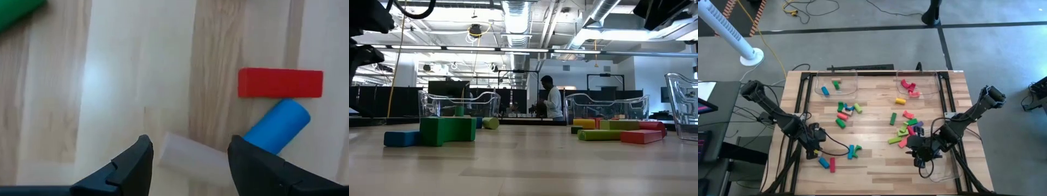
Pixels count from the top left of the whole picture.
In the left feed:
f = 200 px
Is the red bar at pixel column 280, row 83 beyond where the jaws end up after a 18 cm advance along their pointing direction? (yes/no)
no
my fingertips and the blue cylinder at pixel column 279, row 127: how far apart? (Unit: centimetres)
9.9 cm
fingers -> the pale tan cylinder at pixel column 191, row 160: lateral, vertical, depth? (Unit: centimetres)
right by 0.7 cm, down by 4.4 cm, forward by 5.2 cm
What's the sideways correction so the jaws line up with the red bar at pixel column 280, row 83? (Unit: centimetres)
right by 8.5 cm
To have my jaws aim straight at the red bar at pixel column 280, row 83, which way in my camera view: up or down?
up
